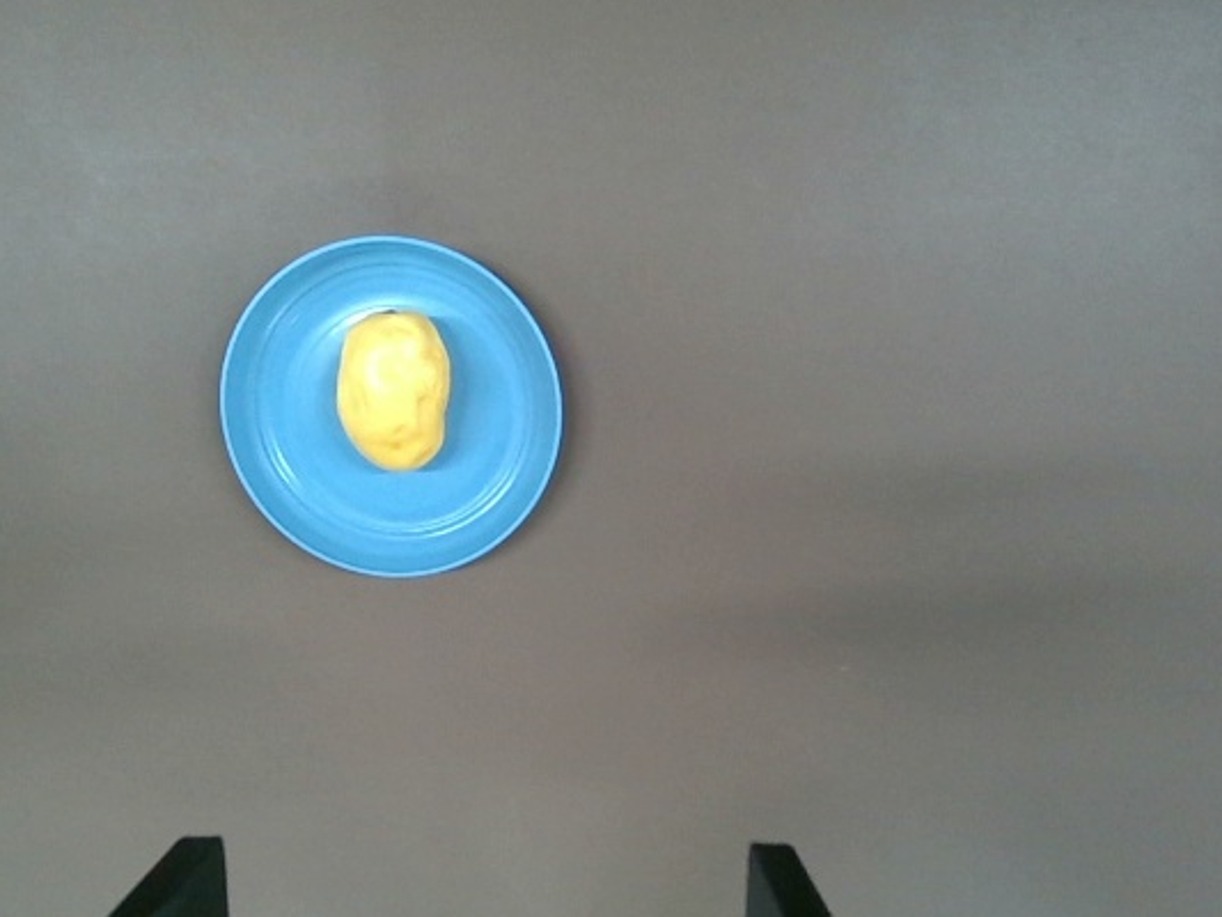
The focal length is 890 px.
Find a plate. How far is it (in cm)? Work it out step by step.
Pixel: (372, 521)
Edges: (221, 406), (560, 406)
Apparent size = 560 − 221 = 339 px
Actual size ≈ 20.1 cm
Depth = focal length × actual size / apparent size = 890 × 20.1 / 339 = 52.8 cm
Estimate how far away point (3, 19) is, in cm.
48.6
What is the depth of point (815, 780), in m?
0.599
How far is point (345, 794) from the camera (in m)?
0.604
